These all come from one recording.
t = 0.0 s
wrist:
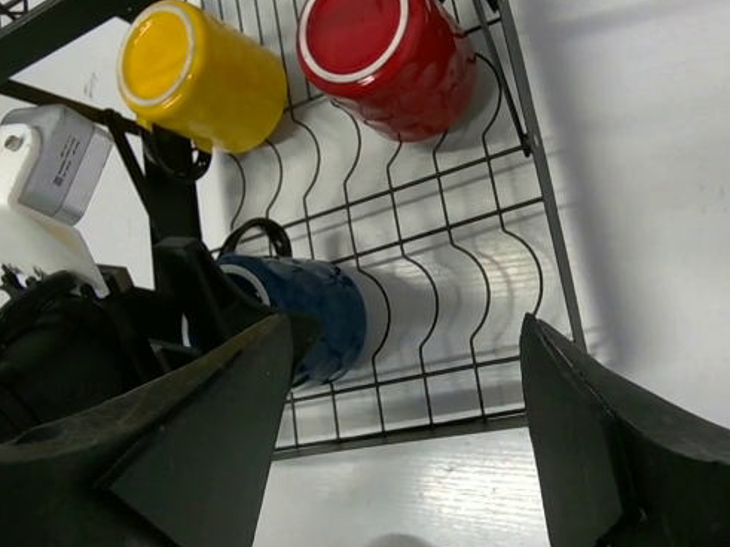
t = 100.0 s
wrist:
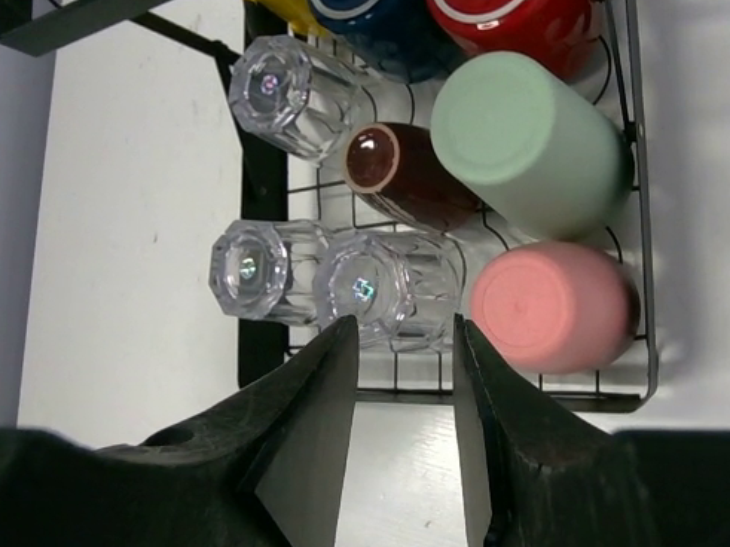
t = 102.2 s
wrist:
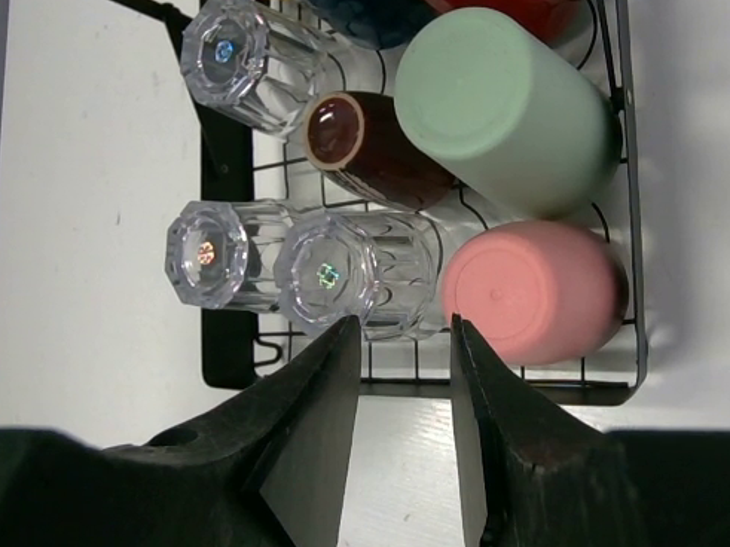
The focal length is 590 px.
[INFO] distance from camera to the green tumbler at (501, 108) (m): 0.219
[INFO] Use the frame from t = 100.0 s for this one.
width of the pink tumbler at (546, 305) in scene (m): 0.063
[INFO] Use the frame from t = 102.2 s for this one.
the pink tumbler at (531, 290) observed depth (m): 0.234
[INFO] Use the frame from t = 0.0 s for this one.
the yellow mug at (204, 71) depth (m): 0.377
